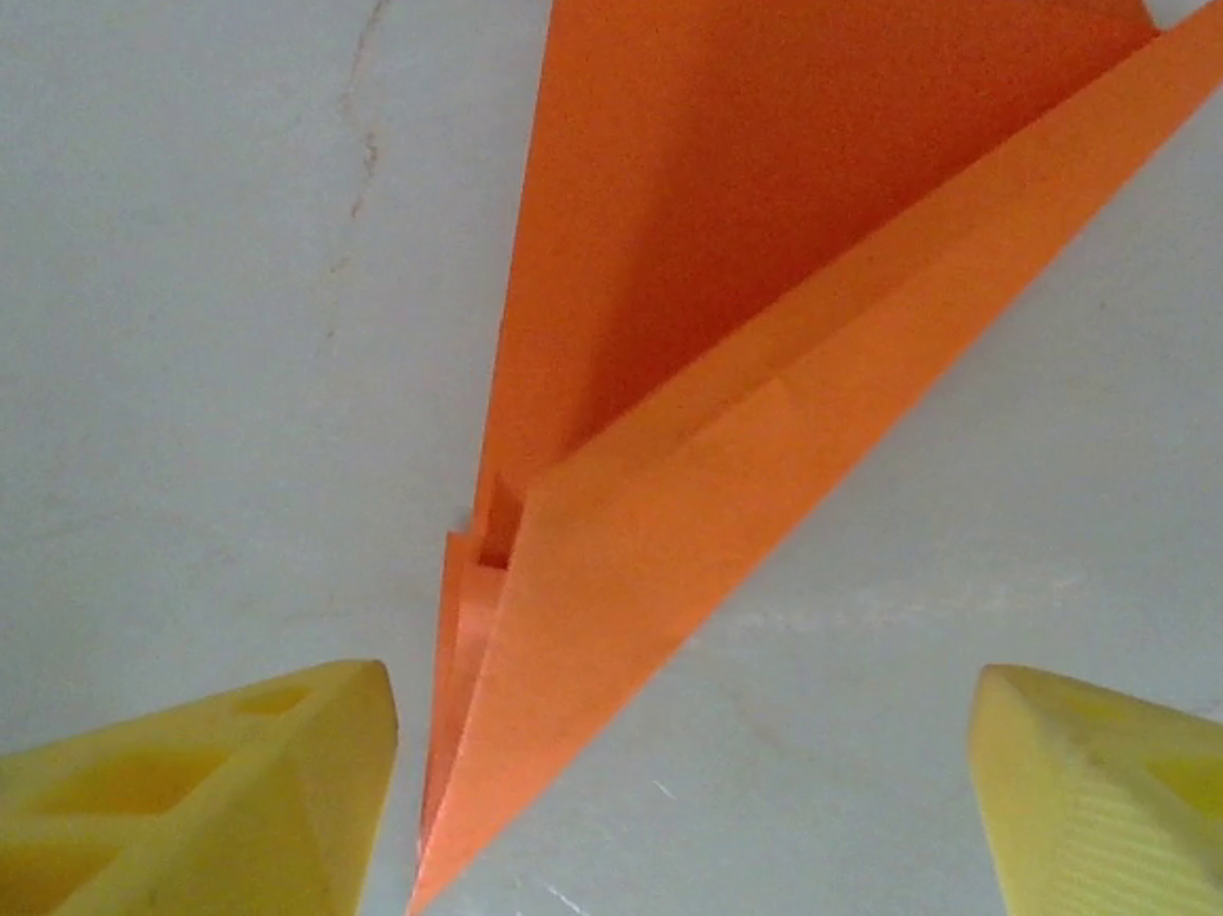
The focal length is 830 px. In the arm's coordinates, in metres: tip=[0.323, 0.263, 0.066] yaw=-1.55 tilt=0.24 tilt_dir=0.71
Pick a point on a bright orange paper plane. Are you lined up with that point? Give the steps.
Bright orange paper plane: pixel (807, 163)
Going straight down, the gripper lands at: (717, 569)
Error right in the picture ≈ 0.010 m
Error up in the picture ≈ 0.059 m
Picture right, in the arm's axes = (cos(yaw), sin(yaw)) = (cos(-1.55), sin(-1.55)) = (0.021, -1.000)
Picture up, in the arm's axes = (-sin(yaw), cos(yaw)) = (1.000, 0.021)
Move = error right × picture right + error up × picture up = 0.010 × (0.021, -1.000) + 0.059 × (1.000, 0.021) = (0.059, -0.009) m
New position = tip + move = (0.323, 0.263) + (0.059, -0.009) = (0.382, 0.254) m
Length of the move = √(0.059² + (-0.009)²) = 0.060 m
Lined up (within 0.02 m)? 0.060 ≥ 0.02, so no
